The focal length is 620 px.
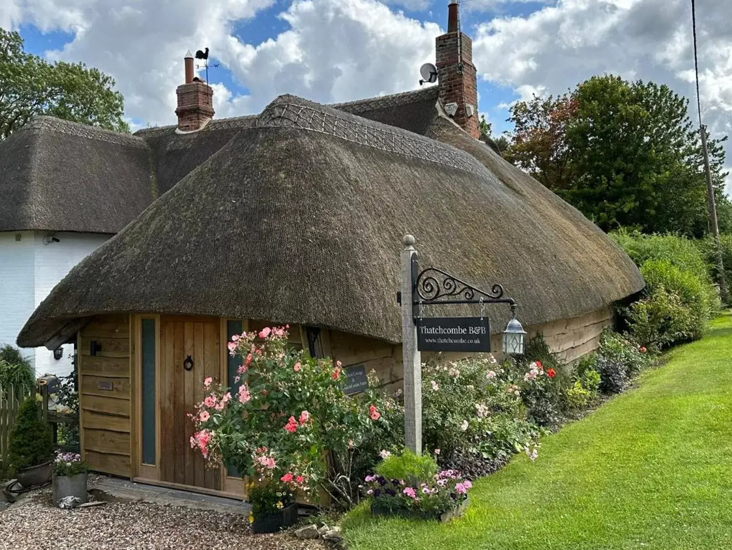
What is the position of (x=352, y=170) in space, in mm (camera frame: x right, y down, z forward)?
(-183, -1363, 8042)

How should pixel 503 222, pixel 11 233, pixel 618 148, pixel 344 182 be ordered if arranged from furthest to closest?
pixel 618 148
pixel 11 233
pixel 503 222
pixel 344 182

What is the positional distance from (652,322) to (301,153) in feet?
35.7

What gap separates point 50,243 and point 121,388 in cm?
884

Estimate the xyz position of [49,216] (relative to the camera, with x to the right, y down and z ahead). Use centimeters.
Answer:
(-742, -137, 1435)

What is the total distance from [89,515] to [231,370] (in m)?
2.01

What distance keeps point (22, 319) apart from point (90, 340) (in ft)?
27.1

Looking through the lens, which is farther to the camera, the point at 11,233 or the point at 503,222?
the point at 11,233

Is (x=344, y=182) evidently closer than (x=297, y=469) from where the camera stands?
No

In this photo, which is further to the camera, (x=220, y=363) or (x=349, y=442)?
(x=220, y=363)

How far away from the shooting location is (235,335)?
6566mm

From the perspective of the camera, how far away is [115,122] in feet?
87.0

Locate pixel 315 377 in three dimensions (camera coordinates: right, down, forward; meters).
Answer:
(-0.44, 0.89, 5.43)

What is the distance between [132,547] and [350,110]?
13.5m

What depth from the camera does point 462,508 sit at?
5.37 metres

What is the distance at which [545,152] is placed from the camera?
31.3 m

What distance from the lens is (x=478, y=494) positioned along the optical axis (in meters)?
5.95

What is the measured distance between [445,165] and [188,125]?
1100 centimetres

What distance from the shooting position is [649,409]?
877 cm

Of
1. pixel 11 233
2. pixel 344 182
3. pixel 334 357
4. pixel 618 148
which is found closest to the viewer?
pixel 334 357

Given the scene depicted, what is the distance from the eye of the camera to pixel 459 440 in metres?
6.61

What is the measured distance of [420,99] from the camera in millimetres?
16033

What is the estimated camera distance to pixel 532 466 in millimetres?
6836
